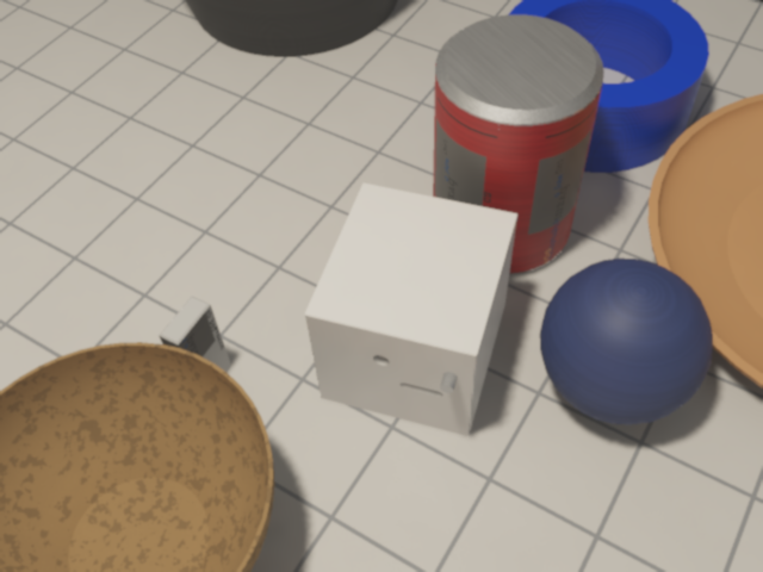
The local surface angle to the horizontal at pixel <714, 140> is 32°.
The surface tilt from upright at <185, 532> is 90°.
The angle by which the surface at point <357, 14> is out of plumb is 14°.
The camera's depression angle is 53°.
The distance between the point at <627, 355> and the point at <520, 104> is 11 cm.
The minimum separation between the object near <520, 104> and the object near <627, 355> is 4 cm.
